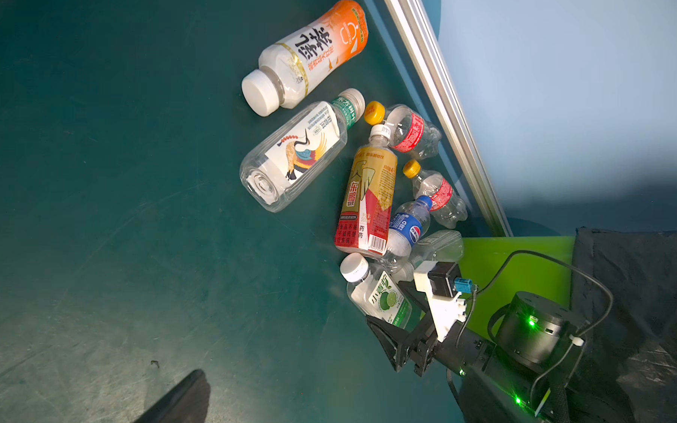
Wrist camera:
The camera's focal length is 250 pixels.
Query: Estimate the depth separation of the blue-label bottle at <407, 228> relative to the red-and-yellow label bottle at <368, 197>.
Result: Approximately 5.5 centimetres
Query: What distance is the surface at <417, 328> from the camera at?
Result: Approximately 31.9 centimetres
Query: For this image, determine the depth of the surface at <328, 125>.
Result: Approximately 29.2 centimetres
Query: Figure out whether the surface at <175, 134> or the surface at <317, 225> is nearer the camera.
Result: The surface at <175, 134>
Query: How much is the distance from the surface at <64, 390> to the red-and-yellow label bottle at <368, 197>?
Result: Approximately 33.9 centimetres
